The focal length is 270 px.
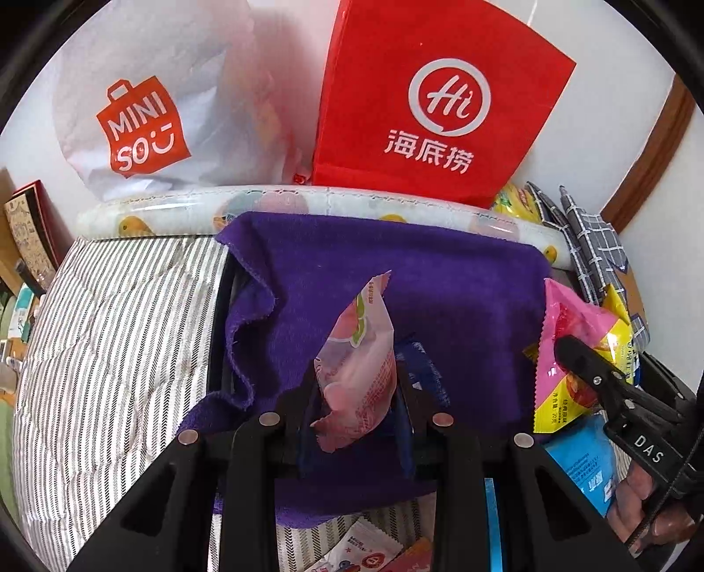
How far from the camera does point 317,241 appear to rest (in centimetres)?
22.5

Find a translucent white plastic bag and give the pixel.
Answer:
(176,97)

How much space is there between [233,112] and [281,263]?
0.138m

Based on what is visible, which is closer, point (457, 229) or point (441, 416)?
point (441, 416)

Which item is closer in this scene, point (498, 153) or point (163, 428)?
point (163, 428)

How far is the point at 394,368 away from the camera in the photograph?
101mm

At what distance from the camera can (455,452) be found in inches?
2.41

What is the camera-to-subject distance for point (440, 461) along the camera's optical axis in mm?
64

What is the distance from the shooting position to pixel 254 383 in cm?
14.1

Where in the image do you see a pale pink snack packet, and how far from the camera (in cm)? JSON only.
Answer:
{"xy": [357, 374], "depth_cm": 9.1}

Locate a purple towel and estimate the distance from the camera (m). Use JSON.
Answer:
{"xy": [440, 286], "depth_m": 0.244}

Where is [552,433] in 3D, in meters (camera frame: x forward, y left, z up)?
(0.136, -0.138, -0.095)

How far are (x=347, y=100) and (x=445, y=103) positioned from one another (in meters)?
0.092

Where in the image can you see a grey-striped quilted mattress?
(110, 330)

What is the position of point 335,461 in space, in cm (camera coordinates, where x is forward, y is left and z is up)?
(13.6, 1.3, -9.4)

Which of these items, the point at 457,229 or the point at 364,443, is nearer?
the point at 364,443

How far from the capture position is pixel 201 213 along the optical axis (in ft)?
0.642

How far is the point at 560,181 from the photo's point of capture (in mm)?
389

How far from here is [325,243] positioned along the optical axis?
227mm

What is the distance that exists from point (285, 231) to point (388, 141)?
136mm

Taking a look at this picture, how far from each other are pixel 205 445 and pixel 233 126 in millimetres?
227
